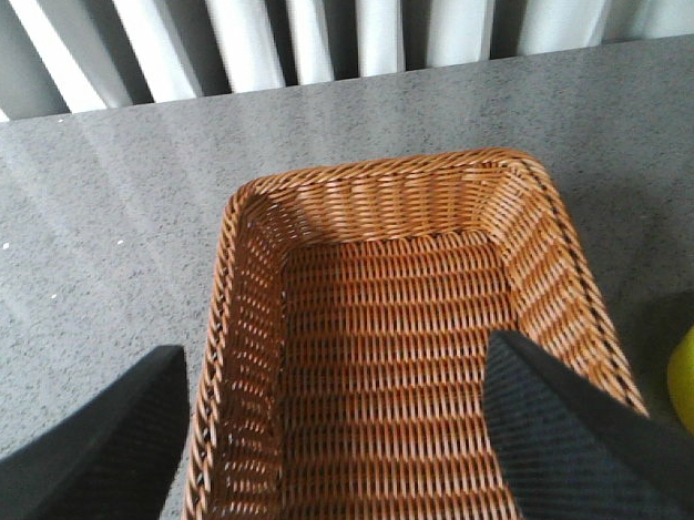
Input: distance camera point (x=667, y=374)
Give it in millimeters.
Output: Depth: 367 millimeters.
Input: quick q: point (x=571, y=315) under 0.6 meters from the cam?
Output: Yes
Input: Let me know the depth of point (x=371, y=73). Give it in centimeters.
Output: About 60.8 centimeters from the camera.
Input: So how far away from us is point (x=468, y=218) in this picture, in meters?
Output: The depth is 0.441 meters.
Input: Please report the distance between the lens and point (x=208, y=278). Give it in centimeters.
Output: Point (x=208, y=278) sits about 45.6 centimeters away.
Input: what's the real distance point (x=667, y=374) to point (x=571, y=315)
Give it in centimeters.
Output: 8.7 centimeters or so.
